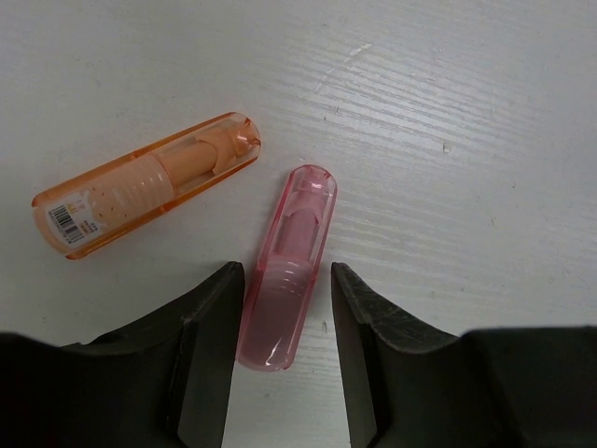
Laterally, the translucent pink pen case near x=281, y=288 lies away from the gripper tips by 0.1 in left.
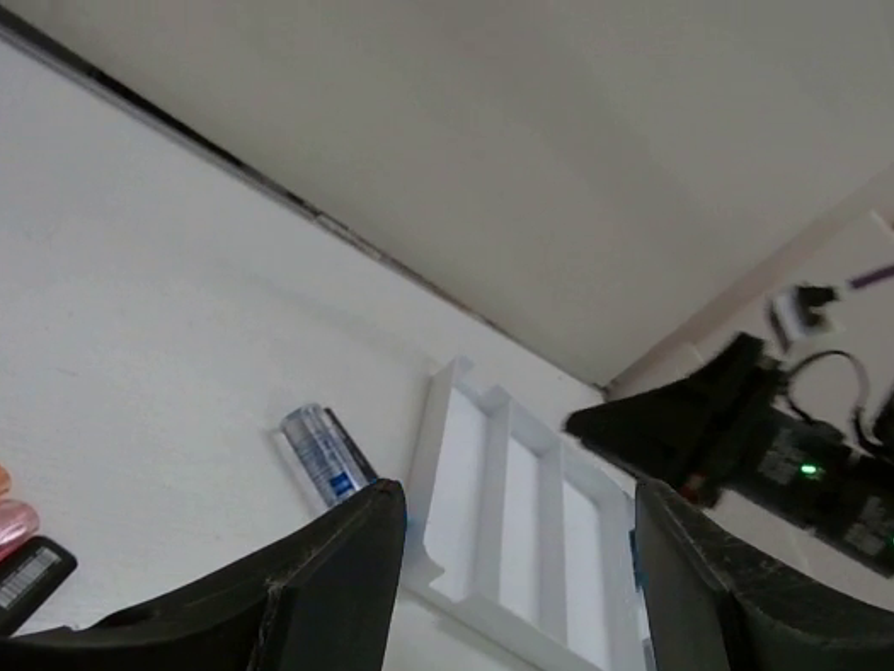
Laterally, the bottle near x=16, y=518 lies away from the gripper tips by 9.3 in left.
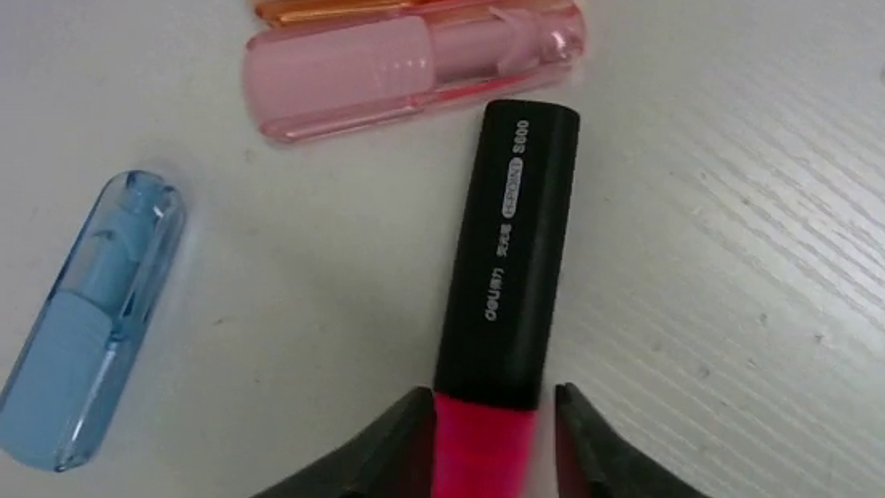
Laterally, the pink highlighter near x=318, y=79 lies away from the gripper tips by 1.7 in left.
